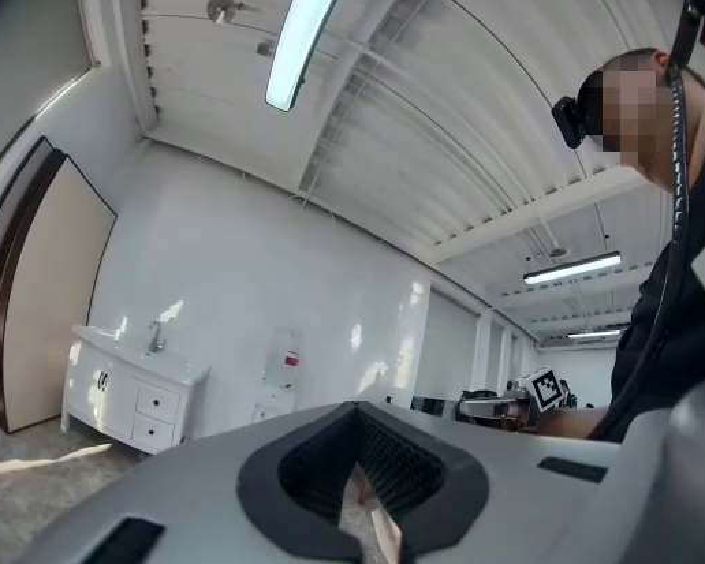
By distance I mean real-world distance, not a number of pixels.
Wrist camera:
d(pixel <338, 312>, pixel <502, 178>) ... 2.05m
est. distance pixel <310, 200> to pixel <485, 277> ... 2.86m
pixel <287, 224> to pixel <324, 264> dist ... 0.59m
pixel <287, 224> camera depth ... 2.17m
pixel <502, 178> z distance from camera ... 1.53m
